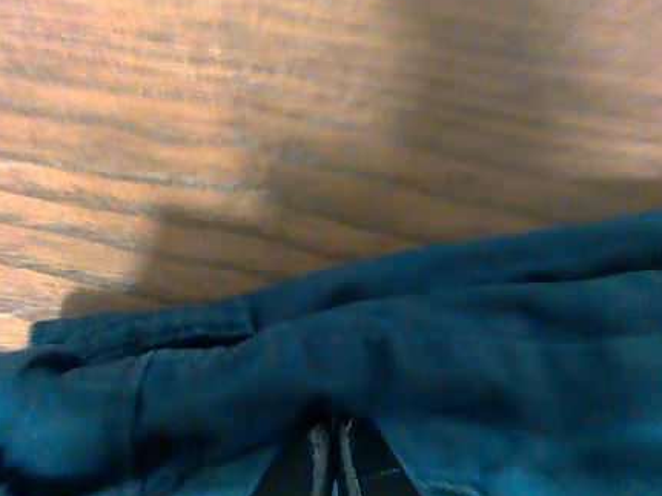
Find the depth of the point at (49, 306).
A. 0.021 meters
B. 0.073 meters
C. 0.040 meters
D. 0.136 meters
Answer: D
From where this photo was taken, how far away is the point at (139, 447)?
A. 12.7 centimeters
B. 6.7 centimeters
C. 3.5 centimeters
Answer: A
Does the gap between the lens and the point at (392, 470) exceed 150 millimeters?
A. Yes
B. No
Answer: B
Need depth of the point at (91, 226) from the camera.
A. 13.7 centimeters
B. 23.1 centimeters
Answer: A
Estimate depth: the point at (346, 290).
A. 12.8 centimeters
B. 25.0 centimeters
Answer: A
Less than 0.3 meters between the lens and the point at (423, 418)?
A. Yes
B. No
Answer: A
